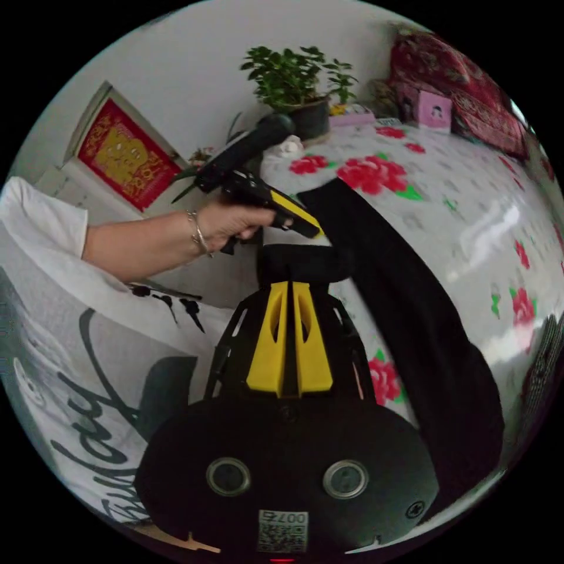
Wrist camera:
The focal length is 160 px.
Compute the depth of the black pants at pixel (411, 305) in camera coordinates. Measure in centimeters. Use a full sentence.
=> The black pants at pixel (411, 305) sits 22.8 cm from the camera.
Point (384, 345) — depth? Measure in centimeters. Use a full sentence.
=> In camera coordinates, point (384, 345) has a depth of 23.3 cm.
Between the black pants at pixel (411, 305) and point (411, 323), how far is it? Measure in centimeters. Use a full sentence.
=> A straight line from point (411, 323) to the black pants at pixel (411, 305) would be 3.0 cm long.
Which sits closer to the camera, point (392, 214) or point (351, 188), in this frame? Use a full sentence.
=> In this photo, of point (392, 214) and point (351, 188), the one closer to the camera is point (392, 214).
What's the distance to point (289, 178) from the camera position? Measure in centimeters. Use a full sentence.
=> From the lens, point (289, 178) is about 45.8 cm away.
